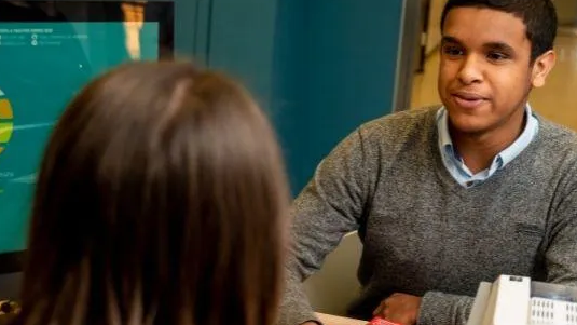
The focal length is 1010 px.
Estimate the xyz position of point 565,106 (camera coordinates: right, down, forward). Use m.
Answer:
(1.10, -0.22, 3.98)

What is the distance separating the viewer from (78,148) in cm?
79

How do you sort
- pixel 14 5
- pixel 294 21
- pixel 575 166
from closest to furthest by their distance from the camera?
pixel 14 5 → pixel 575 166 → pixel 294 21

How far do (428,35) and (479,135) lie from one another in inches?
84.9

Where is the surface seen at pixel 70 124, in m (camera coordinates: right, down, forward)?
(-0.17, -0.03, 0.80)

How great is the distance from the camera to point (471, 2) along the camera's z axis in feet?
6.11

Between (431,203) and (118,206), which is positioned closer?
(118,206)

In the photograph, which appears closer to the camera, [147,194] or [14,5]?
[147,194]

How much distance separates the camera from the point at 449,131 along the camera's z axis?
1.91 meters

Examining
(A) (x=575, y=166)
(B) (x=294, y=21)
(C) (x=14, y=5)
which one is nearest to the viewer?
(C) (x=14, y=5)

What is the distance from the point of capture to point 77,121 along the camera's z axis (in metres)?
0.80

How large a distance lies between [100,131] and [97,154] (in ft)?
0.06

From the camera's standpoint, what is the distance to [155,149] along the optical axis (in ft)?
2.53

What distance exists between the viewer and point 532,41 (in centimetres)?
188

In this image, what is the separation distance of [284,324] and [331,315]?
194mm

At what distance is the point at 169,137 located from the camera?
774 mm

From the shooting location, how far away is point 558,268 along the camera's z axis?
1711 millimetres

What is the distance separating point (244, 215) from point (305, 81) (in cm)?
321

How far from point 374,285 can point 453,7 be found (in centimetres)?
55

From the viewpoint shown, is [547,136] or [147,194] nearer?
[147,194]

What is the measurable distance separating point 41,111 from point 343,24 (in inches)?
105

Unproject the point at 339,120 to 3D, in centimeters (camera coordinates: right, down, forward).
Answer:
(20, -17, 398)

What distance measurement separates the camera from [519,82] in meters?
1.86
